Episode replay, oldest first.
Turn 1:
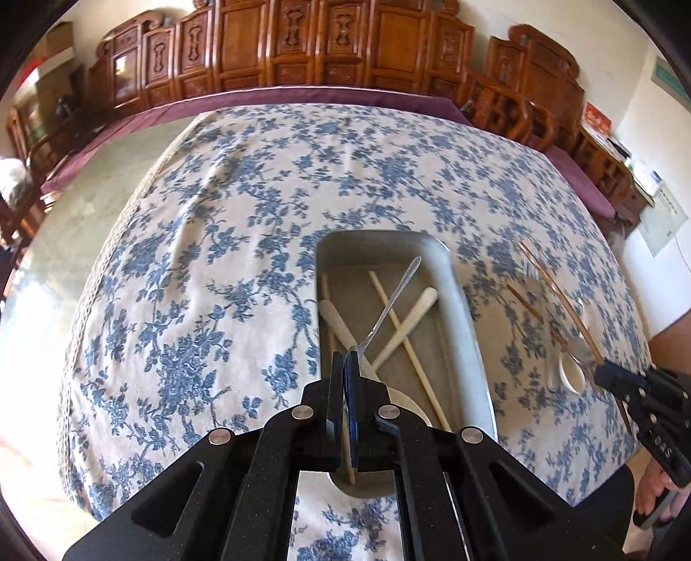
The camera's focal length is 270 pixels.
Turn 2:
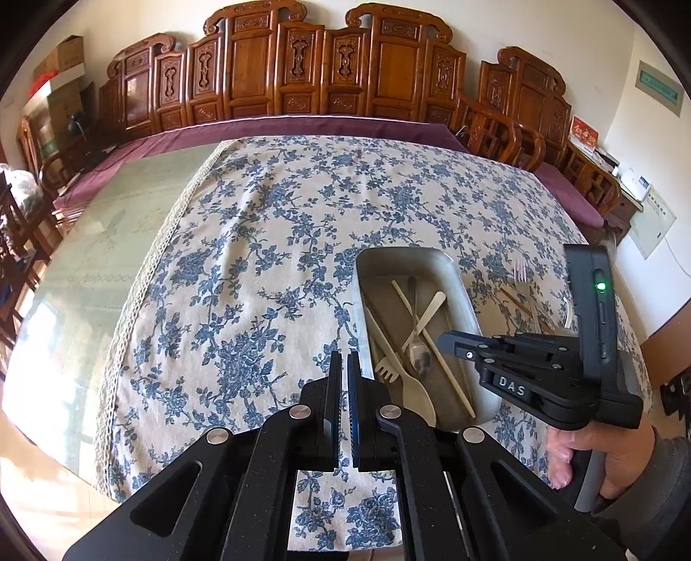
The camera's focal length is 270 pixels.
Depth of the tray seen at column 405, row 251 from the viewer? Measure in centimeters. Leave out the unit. 31.0
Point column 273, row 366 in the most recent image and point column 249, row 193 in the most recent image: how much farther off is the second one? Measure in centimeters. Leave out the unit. 16.3
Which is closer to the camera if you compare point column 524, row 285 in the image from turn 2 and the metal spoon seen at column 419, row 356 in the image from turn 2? metal spoon seen at column 419, row 356 in the image from turn 2
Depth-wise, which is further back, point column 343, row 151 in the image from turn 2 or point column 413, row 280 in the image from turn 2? point column 343, row 151 in the image from turn 2
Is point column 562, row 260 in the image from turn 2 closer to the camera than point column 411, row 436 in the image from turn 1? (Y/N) N
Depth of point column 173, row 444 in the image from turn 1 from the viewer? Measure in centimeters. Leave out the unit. 16.7
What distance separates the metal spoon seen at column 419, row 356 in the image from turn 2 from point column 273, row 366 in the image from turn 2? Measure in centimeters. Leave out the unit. 15.8
